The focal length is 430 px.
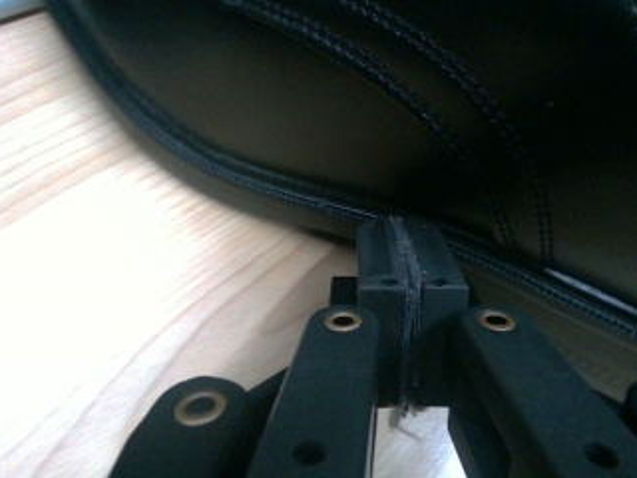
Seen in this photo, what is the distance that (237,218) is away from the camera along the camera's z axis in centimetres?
13.5

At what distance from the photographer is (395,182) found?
97 millimetres

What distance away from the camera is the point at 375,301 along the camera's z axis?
3.08 inches

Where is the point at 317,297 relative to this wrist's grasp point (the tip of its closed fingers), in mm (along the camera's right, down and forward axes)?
(-19, 10, 15)

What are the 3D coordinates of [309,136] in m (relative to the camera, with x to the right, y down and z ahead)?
(-0.002, -0.024, 0.100)

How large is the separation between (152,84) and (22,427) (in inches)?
3.59

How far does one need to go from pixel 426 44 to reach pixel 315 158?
0.035 meters

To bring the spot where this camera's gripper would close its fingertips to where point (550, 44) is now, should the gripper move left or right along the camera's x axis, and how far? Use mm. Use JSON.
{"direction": "right", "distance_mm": 22}

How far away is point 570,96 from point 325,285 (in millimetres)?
80

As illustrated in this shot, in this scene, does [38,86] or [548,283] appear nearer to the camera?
[548,283]

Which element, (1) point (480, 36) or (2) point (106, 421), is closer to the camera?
(1) point (480, 36)

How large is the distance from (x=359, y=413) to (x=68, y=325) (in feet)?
0.319

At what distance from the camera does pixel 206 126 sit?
0.392ft

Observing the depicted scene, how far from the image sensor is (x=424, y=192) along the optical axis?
95mm

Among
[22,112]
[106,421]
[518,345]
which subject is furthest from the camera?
[22,112]

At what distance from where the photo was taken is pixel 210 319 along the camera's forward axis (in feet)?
0.401

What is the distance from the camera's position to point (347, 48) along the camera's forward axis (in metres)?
0.096

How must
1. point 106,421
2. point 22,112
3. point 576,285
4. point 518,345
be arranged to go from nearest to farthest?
point 518,345
point 576,285
point 106,421
point 22,112

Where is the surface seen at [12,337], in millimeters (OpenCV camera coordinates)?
(-79, 25, 118)

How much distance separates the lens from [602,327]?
0.275ft

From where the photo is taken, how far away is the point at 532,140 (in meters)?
0.074

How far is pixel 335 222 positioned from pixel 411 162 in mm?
27

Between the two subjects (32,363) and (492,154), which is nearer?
(492,154)

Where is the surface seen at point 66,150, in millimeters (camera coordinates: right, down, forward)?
(-81, -29, 147)

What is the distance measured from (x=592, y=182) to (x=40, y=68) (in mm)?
181

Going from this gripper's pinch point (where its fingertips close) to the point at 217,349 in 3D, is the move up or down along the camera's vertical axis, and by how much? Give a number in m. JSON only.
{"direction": "down", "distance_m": 0.022}

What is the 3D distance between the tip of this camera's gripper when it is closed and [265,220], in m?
0.042
